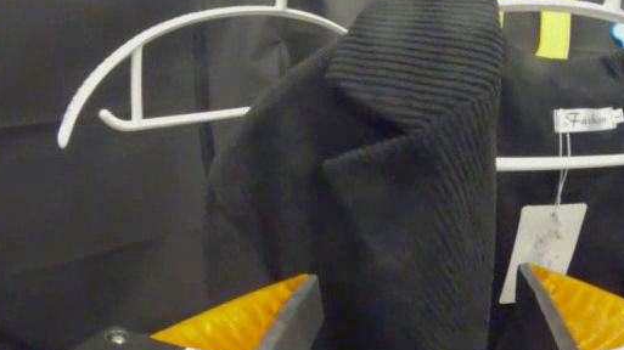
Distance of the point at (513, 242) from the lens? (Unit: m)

0.238 meters

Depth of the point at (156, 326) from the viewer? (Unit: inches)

39.2 inches

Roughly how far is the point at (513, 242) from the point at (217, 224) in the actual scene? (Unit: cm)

18.8 centimeters

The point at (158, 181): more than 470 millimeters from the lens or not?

Yes

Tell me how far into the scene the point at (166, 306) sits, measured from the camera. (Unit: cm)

99.8 centimeters

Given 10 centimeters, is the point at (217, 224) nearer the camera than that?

No

